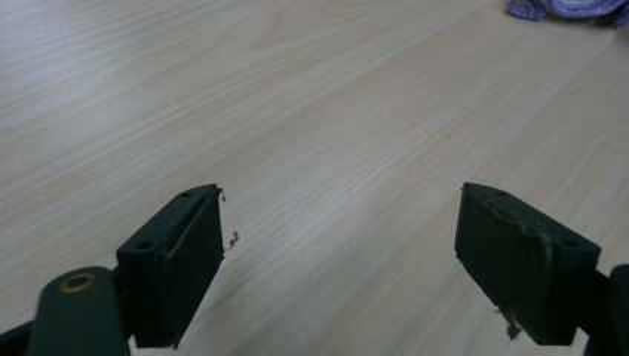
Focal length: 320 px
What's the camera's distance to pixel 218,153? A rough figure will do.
~14 centimetres
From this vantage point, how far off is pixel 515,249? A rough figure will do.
~7 centimetres
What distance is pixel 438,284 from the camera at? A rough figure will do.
~12 centimetres
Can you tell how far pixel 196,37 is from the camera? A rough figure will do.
~18 centimetres
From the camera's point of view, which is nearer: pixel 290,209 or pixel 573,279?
pixel 573,279
